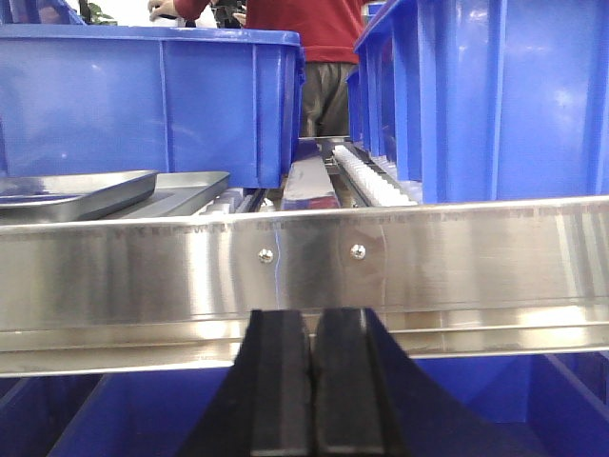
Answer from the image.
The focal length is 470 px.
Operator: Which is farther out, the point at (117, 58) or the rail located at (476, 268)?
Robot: point at (117, 58)
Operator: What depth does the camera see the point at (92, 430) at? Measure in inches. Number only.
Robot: 29.8
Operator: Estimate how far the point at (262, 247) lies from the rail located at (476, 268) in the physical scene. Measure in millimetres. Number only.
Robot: 126
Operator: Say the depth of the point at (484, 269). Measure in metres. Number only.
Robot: 0.276
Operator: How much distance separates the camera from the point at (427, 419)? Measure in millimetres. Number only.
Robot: 71
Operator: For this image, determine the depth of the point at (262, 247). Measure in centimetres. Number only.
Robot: 27.5
